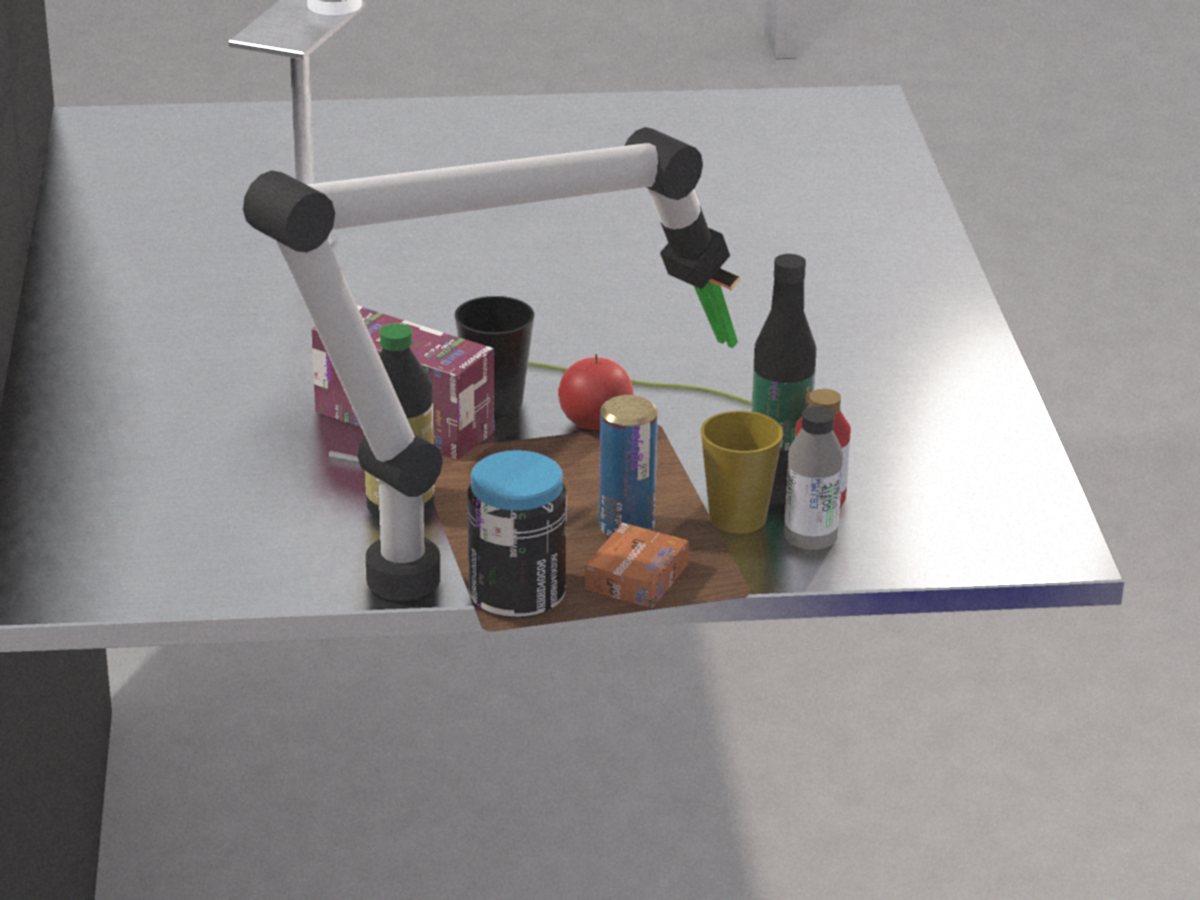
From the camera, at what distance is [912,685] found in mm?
4067

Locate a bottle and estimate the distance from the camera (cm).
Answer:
(785, 357), 268.2 cm

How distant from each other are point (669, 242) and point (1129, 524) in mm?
1964

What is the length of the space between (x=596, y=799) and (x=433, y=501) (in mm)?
1213

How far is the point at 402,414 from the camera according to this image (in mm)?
2487

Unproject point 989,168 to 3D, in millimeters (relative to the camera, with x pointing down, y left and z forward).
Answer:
(-555, -768, 5557)

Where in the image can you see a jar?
(517, 534)

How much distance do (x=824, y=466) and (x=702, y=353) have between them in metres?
0.399

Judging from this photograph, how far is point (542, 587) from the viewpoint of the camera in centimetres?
253.6

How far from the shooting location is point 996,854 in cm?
374.3

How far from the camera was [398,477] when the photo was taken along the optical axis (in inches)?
98.27

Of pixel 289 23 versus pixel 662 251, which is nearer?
pixel 662 251

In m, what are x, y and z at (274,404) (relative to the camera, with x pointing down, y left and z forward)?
(-0.046, 0.332, 2.875)

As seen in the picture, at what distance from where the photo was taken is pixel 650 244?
3.194 meters

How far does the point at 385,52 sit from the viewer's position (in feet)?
19.721

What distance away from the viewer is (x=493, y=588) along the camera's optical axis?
2.534 m

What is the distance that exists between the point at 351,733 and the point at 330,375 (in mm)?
1223

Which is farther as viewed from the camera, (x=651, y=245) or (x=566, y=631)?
(x=566, y=631)

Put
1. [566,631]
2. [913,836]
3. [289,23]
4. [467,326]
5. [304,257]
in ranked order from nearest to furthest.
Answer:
1. [304,257]
2. [467,326]
3. [289,23]
4. [913,836]
5. [566,631]
